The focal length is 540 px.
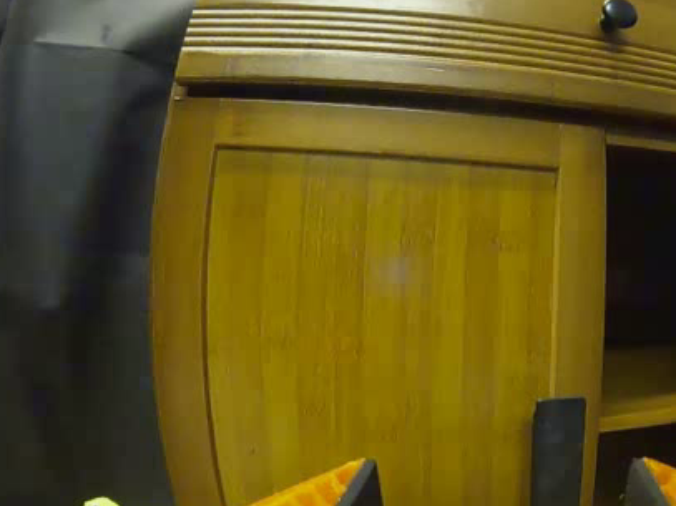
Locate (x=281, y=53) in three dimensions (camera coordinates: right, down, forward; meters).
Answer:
(-0.040, -0.130, 0.293)

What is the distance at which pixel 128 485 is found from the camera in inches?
25.87

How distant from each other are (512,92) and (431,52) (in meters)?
0.056

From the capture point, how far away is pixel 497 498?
29.3cm

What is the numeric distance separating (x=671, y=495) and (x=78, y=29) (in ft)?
2.504

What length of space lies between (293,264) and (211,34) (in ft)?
0.545

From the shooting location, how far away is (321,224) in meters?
0.297

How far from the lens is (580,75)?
282mm

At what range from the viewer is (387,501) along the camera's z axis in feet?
0.974

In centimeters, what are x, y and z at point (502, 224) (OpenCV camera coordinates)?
(9.4, -1.8, 29.3)

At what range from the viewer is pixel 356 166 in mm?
295

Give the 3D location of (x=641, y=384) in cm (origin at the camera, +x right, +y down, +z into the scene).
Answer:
(24.1, 12.9, 37.2)

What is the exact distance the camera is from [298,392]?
298 millimetres

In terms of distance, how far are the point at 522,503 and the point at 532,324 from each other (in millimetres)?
137

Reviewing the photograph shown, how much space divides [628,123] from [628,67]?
0.043 metres

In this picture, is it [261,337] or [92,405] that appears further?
[92,405]

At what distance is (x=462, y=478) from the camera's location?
29.4 centimetres

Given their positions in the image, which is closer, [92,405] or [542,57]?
[542,57]

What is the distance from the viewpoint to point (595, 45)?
28.3cm

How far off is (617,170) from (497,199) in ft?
0.418

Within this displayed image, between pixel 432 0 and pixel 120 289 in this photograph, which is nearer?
pixel 432 0
